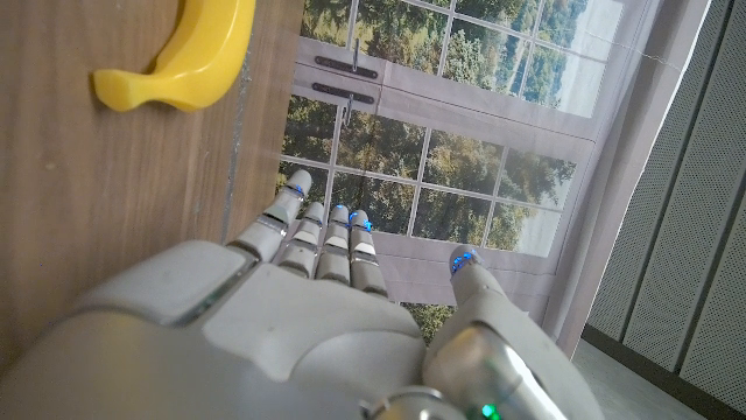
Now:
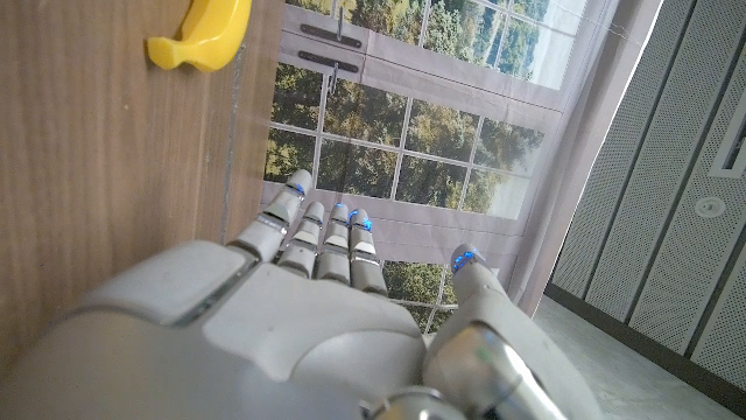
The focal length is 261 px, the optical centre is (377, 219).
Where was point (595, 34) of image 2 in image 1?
[627, 59]
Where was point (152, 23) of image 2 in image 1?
[106, 53]
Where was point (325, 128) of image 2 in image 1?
[339, 161]
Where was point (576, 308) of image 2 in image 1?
[612, 351]
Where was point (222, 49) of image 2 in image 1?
[209, 83]
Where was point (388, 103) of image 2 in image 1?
[405, 134]
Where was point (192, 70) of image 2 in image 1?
[173, 110]
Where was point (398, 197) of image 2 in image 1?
[415, 233]
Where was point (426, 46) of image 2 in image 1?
[445, 75]
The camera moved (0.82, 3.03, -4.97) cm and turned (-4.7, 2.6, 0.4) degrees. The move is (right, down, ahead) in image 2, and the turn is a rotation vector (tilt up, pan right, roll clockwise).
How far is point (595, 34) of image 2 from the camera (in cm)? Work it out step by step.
In image 1: (627, 59)
Lens distortion: small, but non-square pixels can throw off triangulation
Depth by eye: about 65.6 cm
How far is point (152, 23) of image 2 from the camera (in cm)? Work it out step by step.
In image 1: (106, 53)
Lens distortion: small, but non-square pixels can throw off triangulation
Depth by eye: about 15.0 cm
